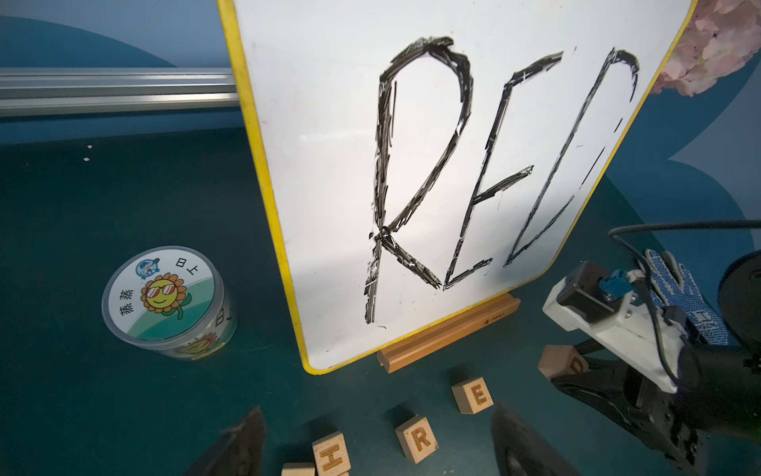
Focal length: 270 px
Q1. is the round labelled jar more right than the gripper fingers
(yes/no)
A1. no

Q2. How far ahead, along the approach direction, is the round labelled jar from the gripper fingers?
A2. 11.7 cm

